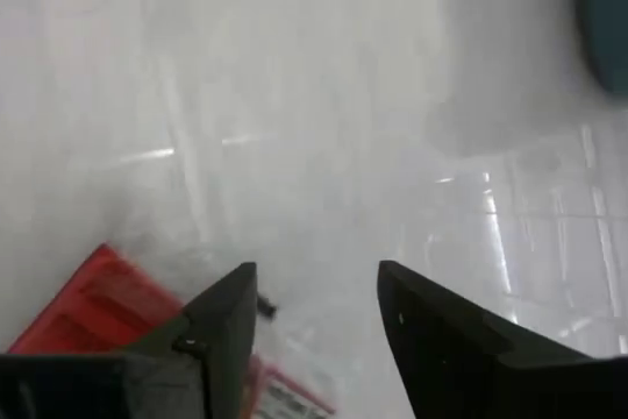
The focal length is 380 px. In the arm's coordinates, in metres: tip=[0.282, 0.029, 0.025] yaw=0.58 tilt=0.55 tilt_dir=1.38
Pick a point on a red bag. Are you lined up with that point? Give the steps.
Red bag: at (97, 305)
Where the gripper would land: (270, 262)
Offset right in the image ≈ -0.059 m
Offset up in the image ≈ -0.009 m
Image right, in the arm's axes = (cos(yaw), sin(yaw)) = (cos(0.58), sin(0.58)) = (0.836, 0.548)
Image up, in the arm's axes = (-sin(yaw), cos(yaw)) = (-0.548, 0.836)
Move = offset right × image right + offset up × image up = -0.059 × (0.836, 0.548) + (-0.009) × (-0.548, 0.836) = (-0.044, -0.040) m
Goal = tip + move = (0.282, 0.029) + (-0.044, -0.040) = (0.238, -0.011) m
Length of the move = √((-0.044)² + (-0.040)²) = 0.059 m
Lined up (within 0.02 m)? 0.059 ≥ 0.02, so no
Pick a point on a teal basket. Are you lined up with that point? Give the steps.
Teal basket: at (616, 47)
Where the gripper would land: (270, 262)
Offset right in the image ≈ 0.202 m
Offset up in the image ≈ 0.114 m
Image right, in the arm's axes = (cos(yaw), sin(yaw)) = (cos(0.58), sin(0.58)) = (0.836, 0.548)
Image up, in the arm's axes = (-sin(yaw), cos(yaw)) = (-0.548, 0.836)
Move = offset right × image right + offset up × image up = 0.202 × (0.836, 0.548) + 0.114 × (-0.548, 0.836) = (0.106, 0.206) m
Goal = tip + move = (0.282, 0.029) + (0.106, 0.206) = (0.388, 0.235) m
Length of the move = √(0.106² + 0.206²) = 0.232 m
Lined up (within 0.02 m)? 0.232 ≥ 0.02, so no
